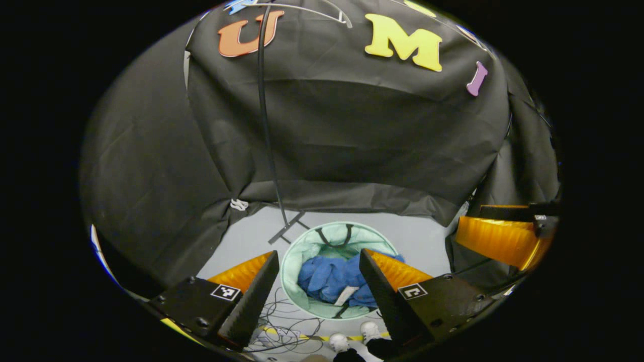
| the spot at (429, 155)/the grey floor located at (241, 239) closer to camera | the spot at (429, 155) |
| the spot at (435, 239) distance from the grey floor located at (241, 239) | 53 in |
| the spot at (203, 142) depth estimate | 25 in |
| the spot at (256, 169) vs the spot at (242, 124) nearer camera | the spot at (242, 124) |
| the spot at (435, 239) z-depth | 33 in |
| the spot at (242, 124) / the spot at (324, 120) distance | 15 in |
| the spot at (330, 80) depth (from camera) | 18 in |
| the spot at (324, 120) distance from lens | 23 in |
